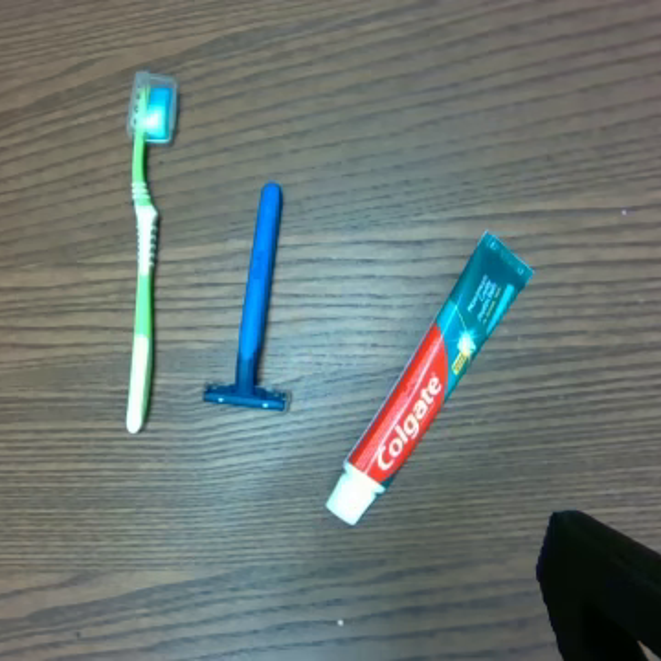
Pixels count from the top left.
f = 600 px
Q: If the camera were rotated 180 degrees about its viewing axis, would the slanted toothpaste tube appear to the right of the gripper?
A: no
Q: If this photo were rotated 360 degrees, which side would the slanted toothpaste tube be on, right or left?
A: right
